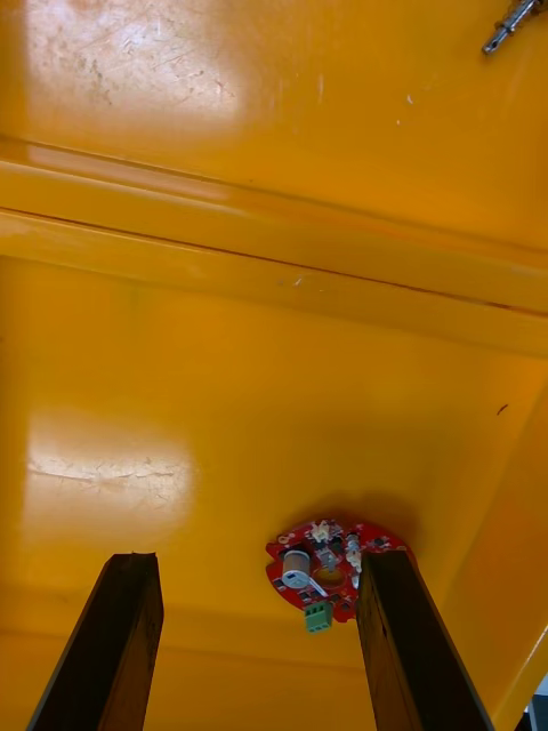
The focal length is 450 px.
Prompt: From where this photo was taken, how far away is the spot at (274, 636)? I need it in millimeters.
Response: 308 millimeters

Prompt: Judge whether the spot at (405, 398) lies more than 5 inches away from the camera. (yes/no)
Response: yes

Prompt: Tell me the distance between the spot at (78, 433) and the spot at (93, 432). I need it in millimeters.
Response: 8 millimeters

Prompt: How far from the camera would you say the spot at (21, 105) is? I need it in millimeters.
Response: 191 millimeters

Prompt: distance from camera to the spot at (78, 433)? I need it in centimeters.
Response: 24.8 centimeters

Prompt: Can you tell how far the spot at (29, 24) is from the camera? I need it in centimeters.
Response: 18.0 centimeters

